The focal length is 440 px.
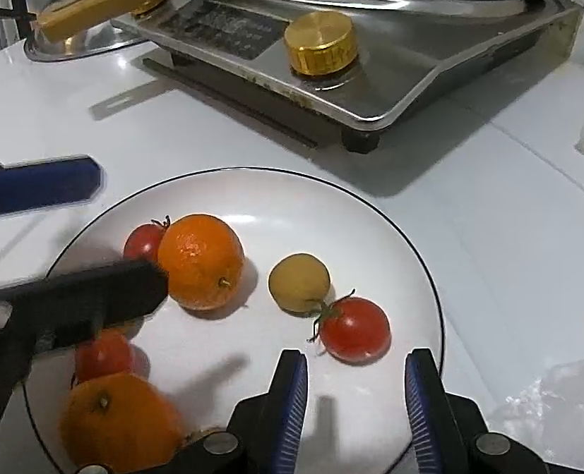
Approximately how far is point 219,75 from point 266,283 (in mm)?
235

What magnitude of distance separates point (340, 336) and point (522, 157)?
21.8cm

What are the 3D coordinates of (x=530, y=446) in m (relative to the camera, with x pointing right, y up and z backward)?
(0.082, -0.075, -0.123)

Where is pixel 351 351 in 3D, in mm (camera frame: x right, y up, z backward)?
(23, -45, -164)

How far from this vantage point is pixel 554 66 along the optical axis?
0.415m

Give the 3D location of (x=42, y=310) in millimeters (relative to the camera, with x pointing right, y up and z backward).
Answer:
(-59, -16, -89)

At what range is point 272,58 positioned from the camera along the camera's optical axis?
0.248m

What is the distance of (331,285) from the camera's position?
0.655ft

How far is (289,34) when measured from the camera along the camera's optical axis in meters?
0.219

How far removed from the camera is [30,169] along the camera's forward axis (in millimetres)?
142

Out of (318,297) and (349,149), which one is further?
(349,149)

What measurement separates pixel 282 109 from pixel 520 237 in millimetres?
189

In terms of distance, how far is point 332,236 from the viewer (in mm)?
210

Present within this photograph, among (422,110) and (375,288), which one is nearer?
(375,288)

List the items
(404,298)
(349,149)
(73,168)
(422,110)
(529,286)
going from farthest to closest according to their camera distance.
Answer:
(422,110), (349,149), (529,286), (404,298), (73,168)

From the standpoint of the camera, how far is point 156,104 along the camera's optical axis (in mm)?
351

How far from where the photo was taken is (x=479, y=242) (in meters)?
0.230

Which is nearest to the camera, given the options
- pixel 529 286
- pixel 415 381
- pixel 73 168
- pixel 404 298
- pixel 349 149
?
pixel 415 381

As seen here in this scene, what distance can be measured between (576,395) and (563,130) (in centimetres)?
27.0

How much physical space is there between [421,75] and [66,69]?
42.5cm

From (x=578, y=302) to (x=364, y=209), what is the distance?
0.129m

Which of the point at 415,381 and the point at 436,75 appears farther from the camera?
the point at 436,75

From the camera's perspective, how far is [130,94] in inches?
14.56
